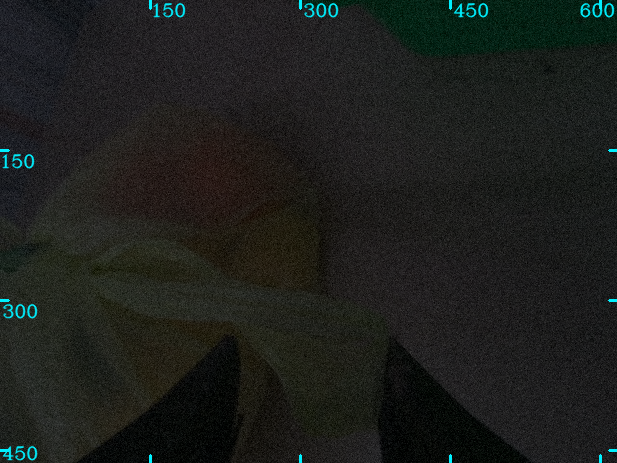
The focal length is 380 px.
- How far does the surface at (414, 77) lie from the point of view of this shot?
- 9.5 inches
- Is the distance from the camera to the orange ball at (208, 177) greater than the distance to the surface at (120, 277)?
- Yes
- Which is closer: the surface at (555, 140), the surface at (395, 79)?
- The surface at (555, 140)
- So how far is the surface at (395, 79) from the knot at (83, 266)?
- 8.3 inches
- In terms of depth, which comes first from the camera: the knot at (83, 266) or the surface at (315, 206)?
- The knot at (83, 266)
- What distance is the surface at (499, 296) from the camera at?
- 7.0 inches
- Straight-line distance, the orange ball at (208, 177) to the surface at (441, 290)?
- 5.3 inches
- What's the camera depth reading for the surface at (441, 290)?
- 7.7 inches
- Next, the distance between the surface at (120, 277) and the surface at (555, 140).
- 8.2 inches
